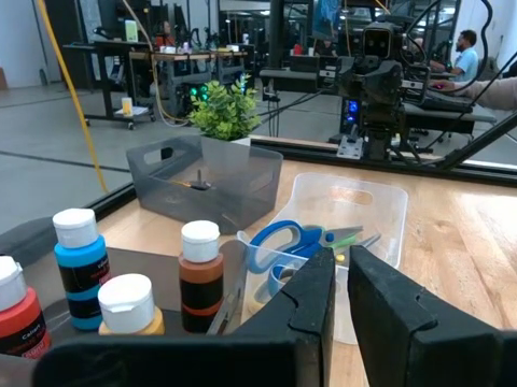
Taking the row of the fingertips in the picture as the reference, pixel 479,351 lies below it.
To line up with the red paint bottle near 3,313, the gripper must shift left.
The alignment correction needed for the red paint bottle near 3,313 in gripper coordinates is 187mm left and 77mm down.
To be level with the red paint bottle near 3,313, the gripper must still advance 69mm.
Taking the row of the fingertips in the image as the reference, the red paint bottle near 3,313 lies below it.
